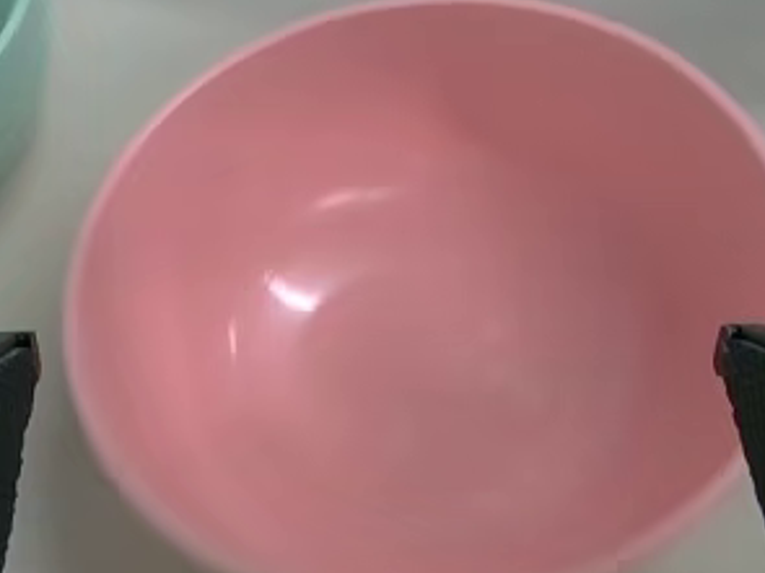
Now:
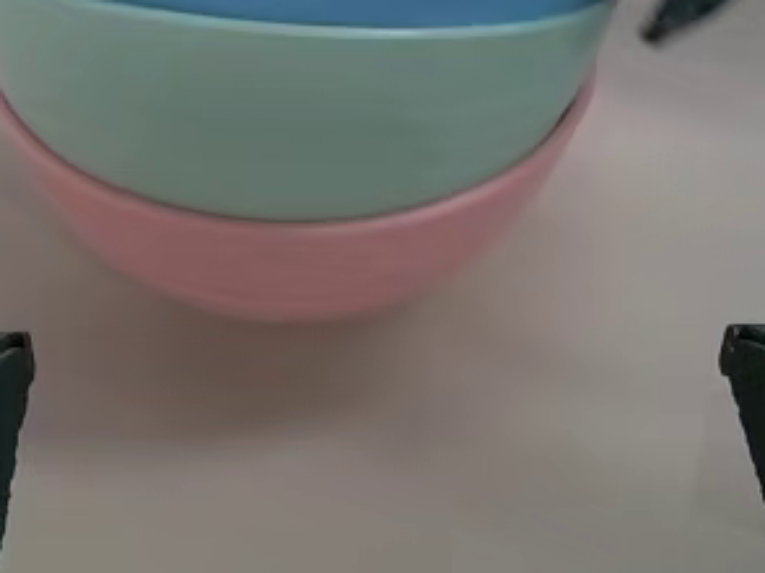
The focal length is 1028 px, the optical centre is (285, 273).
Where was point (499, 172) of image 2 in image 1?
moved
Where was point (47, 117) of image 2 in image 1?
moved
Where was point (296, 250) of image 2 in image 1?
moved
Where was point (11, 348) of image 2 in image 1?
on the gripper
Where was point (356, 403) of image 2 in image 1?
out of view
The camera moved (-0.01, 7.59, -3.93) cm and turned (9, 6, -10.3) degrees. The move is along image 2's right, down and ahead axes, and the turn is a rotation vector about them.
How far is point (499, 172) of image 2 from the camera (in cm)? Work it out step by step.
In image 1: it moved, so can't triangulate
Depth ≈ 19.4 cm
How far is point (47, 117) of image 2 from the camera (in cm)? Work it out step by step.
In image 1: it moved, so can't triangulate
Depth ≈ 19.1 cm
